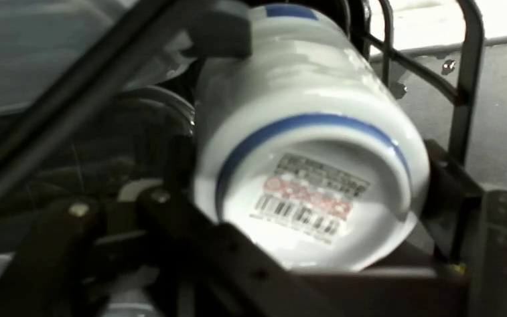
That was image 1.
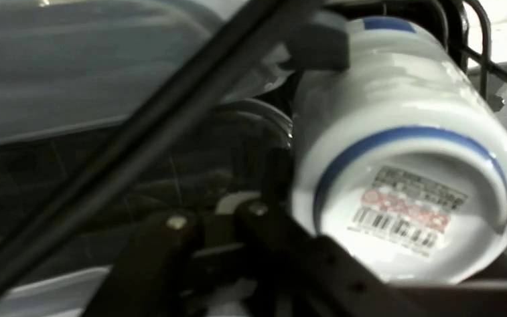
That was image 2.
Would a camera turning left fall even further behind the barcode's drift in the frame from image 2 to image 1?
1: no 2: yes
1
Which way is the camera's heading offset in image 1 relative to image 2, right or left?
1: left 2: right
2
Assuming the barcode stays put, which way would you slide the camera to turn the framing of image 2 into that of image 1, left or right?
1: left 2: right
2
